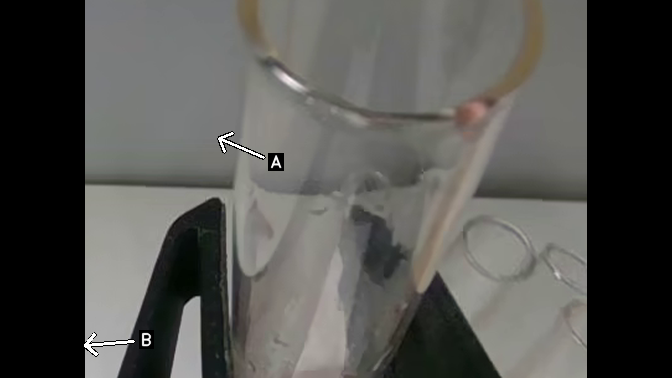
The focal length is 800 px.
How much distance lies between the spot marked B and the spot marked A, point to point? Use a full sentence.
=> In the real scene, the spot marked B and the spot marked A are separated by 5 inches, point to point.
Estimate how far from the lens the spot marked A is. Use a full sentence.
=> Looking through the camera, the spot marked A is about 16 inches away.
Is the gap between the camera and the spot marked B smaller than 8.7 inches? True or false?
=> false
